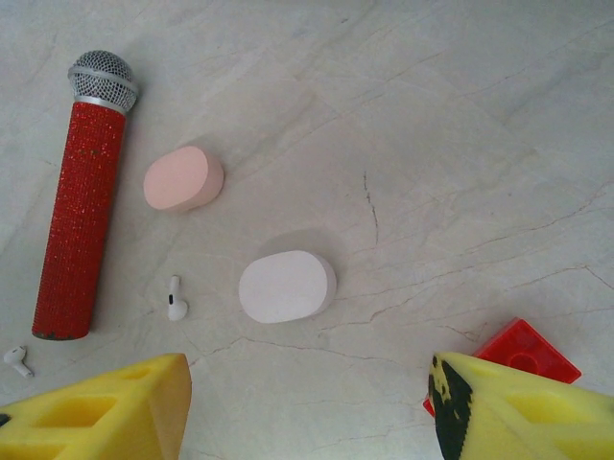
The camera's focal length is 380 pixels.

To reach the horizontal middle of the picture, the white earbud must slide right.
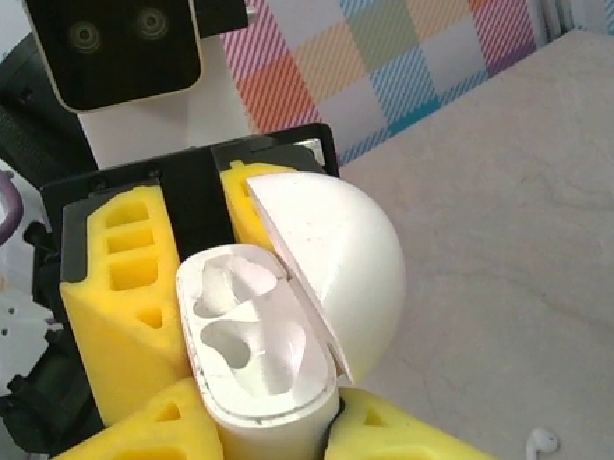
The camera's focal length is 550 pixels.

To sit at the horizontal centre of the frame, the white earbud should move left.
